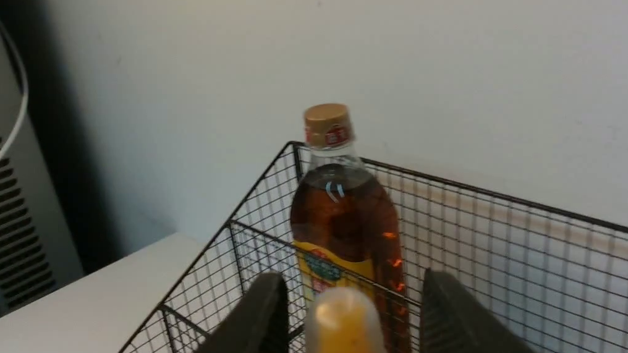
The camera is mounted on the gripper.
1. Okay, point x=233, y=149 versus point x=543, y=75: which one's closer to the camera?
Point x=543, y=75 is the nearer one.
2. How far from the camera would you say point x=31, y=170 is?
About 936 mm from the camera.
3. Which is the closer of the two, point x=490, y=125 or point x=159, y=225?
Point x=490, y=125 is closest.
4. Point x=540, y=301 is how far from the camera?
Maybe 458 mm.
